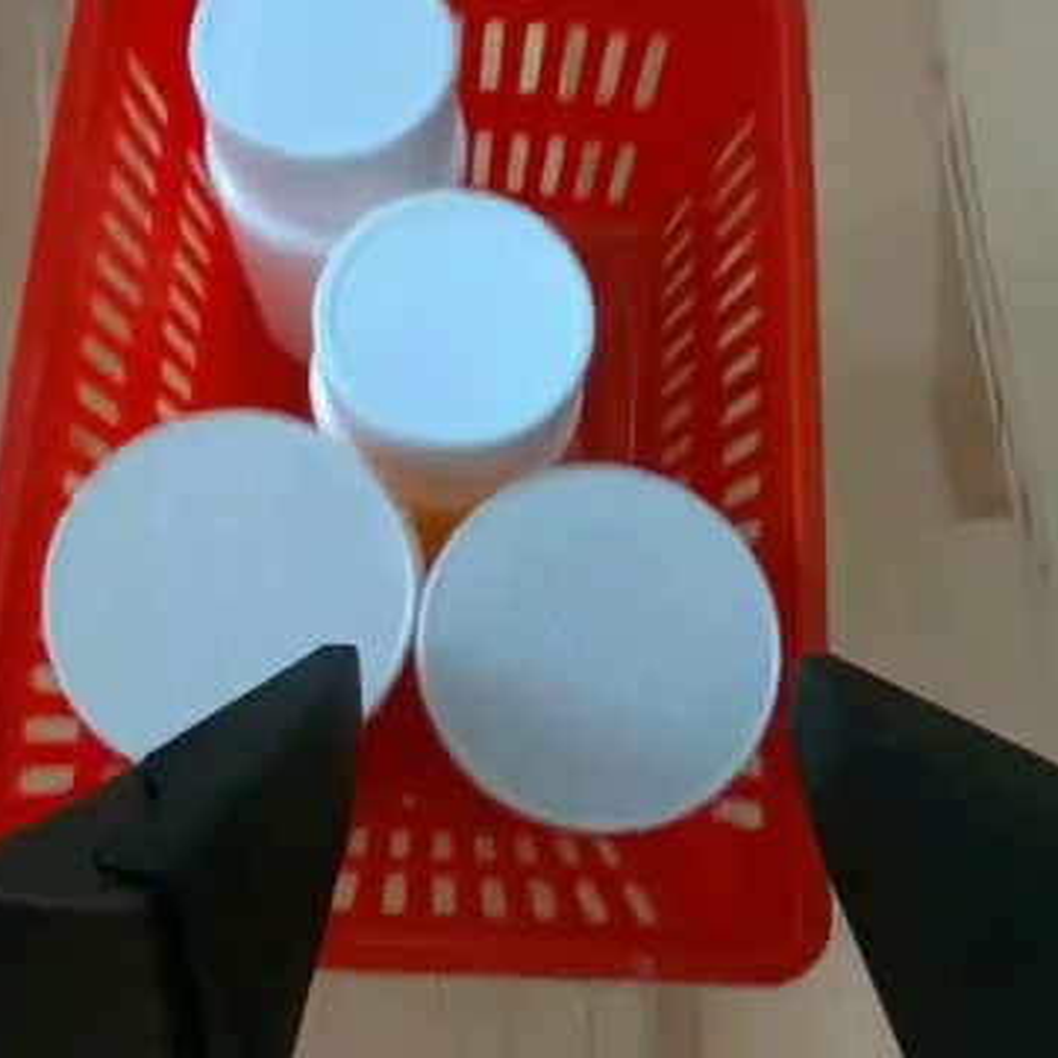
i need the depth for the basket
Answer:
About 17.1 cm
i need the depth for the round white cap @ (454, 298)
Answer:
About 11.9 cm
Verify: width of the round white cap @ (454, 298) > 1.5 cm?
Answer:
Yes
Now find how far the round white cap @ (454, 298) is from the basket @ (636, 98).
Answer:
About 7.7 cm
